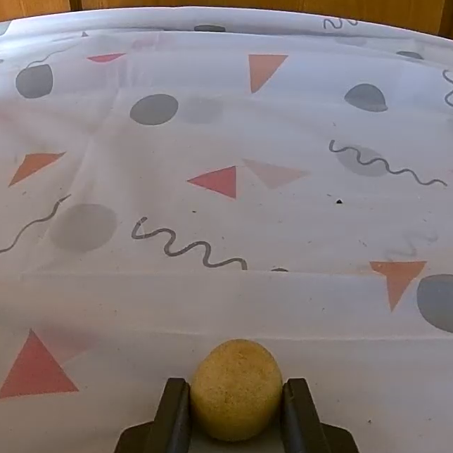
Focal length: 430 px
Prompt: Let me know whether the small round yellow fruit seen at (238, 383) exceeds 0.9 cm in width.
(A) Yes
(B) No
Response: A

